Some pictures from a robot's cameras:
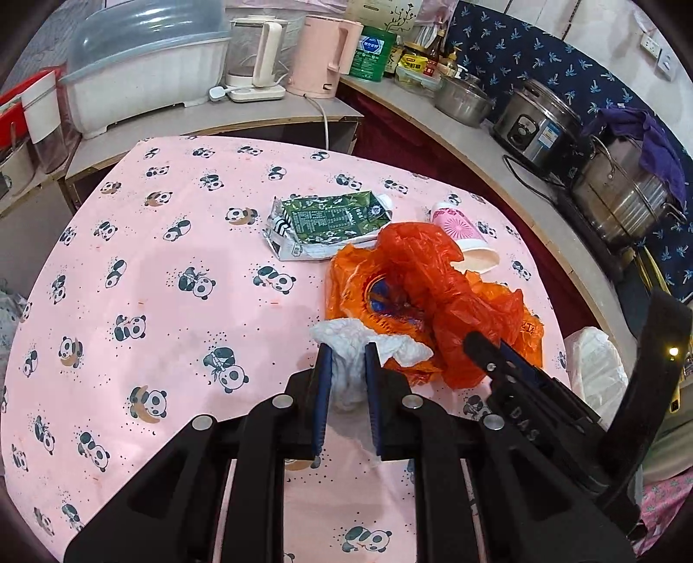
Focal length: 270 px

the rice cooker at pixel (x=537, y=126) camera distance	51.2 centimetres
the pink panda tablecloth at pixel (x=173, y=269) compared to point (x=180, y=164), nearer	The pink panda tablecloth at pixel (x=173, y=269)
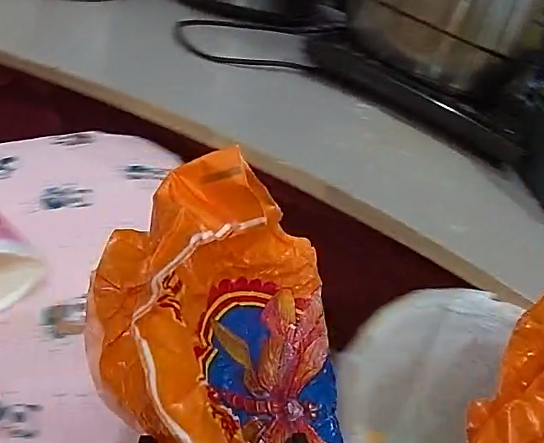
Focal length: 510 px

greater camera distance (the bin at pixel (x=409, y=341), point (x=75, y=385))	The bin at pixel (x=409, y=341)
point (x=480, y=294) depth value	36.4 centimetres
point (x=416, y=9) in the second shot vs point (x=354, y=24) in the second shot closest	Point (x=416, y=9) in the second shot
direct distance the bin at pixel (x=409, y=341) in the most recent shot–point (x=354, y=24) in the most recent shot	41.0 centimetres
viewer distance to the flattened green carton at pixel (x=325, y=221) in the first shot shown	27.1 centimetres
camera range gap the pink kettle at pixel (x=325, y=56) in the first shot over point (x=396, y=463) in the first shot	33.0 centimetres
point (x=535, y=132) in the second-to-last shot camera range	52.5 centimetres
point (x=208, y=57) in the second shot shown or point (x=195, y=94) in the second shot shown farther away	Point (x=208, y=57) in the second shot shown
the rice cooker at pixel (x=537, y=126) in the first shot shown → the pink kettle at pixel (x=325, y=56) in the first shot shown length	60.6 centimetres
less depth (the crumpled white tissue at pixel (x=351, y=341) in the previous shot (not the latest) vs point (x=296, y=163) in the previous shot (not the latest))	The crumpled white tissue at pixel (x=351, y=341) in the previous shot (not the latest)
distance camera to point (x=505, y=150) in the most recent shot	52.2 centimetres
